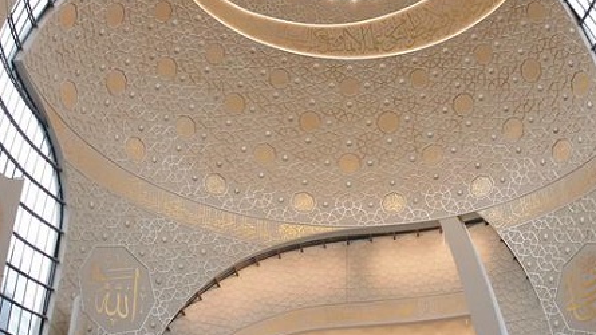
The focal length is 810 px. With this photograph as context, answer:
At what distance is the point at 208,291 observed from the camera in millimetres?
42417

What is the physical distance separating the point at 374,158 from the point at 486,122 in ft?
19.9

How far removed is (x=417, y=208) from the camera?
135 feet

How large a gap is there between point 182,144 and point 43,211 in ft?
24.5

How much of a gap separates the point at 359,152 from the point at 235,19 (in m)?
9.09

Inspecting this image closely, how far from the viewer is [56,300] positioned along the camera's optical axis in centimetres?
3515

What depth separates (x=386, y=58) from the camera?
131ft

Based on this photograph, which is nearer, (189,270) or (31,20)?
(31,20)

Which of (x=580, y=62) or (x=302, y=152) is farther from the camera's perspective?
(x=302, y=152)

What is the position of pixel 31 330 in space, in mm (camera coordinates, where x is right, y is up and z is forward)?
(-10953, -6742, 34121)

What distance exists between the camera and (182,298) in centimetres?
3919

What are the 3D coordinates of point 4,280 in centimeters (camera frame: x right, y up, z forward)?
(-1150, -449, 3272)

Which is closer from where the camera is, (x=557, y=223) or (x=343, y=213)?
(x=557, y=223)

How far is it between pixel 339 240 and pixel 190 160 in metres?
9.04

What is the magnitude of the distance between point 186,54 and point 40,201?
9.47 metres

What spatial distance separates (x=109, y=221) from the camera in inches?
1478

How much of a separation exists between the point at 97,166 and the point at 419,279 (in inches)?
690

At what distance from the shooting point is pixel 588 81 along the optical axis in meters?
34.4

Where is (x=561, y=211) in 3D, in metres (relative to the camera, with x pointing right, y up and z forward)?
(11.61, -1.91, 35.11)

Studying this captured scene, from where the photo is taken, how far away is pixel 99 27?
118 ft

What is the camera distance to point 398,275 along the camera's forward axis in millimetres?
43197
